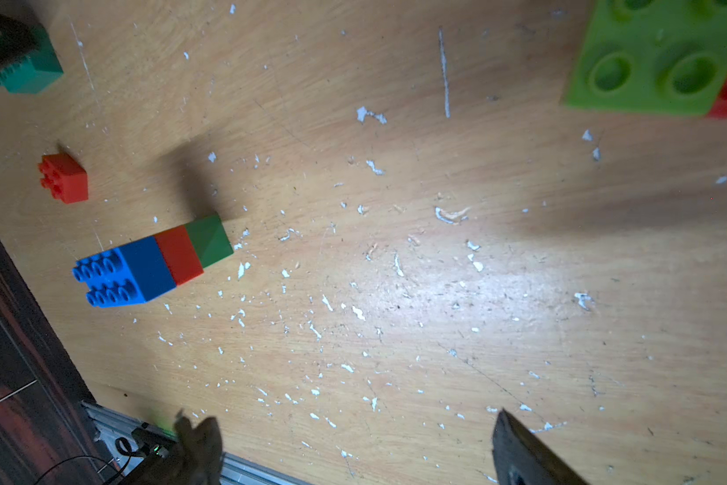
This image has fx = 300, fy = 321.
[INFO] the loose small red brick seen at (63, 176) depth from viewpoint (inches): 10.8
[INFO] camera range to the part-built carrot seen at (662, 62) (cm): 7.3
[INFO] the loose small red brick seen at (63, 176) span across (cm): 4.5
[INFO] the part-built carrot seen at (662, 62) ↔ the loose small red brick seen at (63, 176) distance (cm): 40.0
